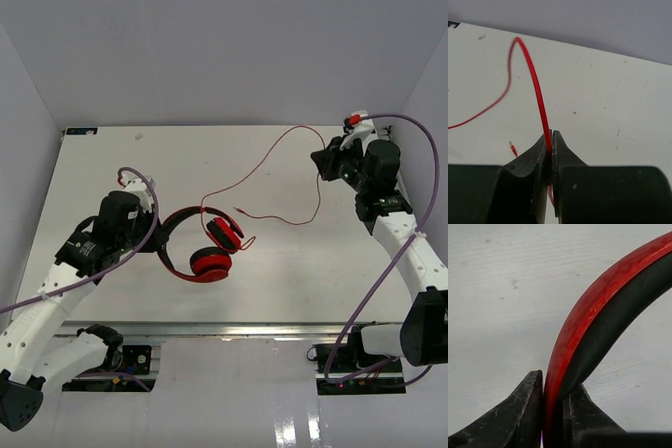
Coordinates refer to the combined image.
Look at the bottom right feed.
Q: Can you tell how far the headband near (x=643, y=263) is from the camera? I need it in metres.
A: 0.109 metres
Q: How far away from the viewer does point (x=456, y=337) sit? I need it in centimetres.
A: 31.8 centimetres
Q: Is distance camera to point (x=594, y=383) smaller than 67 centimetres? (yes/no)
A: Yes
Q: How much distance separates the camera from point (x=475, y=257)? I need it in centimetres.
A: 31.9 centimetres
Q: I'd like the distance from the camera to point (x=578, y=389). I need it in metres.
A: 0.116 metres
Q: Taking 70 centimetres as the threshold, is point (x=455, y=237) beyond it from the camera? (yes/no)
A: No
